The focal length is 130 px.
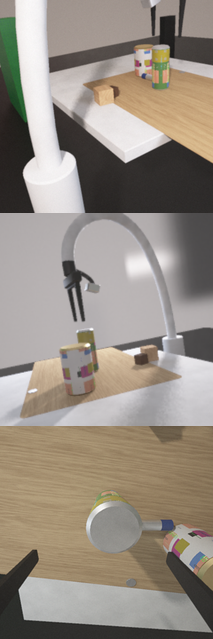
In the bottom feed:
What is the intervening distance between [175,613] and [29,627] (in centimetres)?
165.6

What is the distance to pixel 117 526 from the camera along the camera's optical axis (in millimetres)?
121

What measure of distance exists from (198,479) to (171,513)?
7.0 cm

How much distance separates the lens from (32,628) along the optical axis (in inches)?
56.25

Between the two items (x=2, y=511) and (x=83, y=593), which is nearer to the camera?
(x=2, y=511)

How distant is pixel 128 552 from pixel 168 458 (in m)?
0.187

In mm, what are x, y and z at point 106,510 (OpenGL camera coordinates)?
(0, 20, -115)

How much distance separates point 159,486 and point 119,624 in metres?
0.355

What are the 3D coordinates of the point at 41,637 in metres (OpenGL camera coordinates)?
(-0.710, -1.140, -1.484)

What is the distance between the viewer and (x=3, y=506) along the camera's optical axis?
0.243 m

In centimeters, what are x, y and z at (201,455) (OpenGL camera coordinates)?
(15.6, 12.7, -21.9)

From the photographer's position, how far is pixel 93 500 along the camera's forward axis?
9.55 inches

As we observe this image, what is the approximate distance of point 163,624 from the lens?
1.215 feet

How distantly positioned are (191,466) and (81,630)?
5.624ft

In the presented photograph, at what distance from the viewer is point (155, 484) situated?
0.235 metres

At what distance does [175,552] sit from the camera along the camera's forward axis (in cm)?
22.8

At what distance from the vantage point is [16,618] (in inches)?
53.89

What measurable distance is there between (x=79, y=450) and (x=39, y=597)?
0.344 meters

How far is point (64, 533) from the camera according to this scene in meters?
0.267
